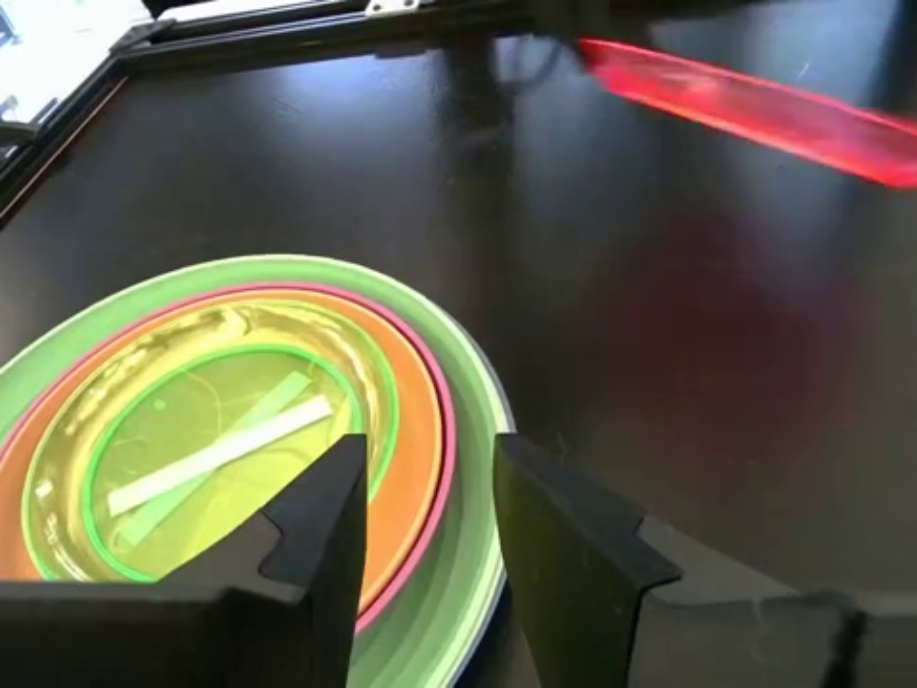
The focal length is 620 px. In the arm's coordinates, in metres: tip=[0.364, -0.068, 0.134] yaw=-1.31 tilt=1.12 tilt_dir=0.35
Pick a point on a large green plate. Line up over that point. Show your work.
Large green plate: pixel (413, 648)
Going straight down, the gripper lands at: (470, 642)
Offset right in the picture ≈ -0.018 m
Offset up in the picture ≈ 0.002 m
Picture right, in the arm's axes = (cos(yaw), sin(yaw)) = (cos(-1.31), sin(-1.31)) = (0.258, -0.966)
Picture up, in the arm's axes = (-sin(yaw), cos(yaw)) = (0.966, 0.258)
Move = offset right × picture right + offset up × picture up = -0.018 × (0.258, -0.966) + 0.002 × (0.966, 0.258) = (-0.003, 0.018) m
Target = tip + move = (0.364, -0.068) + (-0.003, 0.018) = (0.361, -0.050) m
Distance to move = √((-0.003)² + 0.018²) = 0.018 m
Lined up before moving (within 0.02 m)? 0.018 < 0.02, so yes
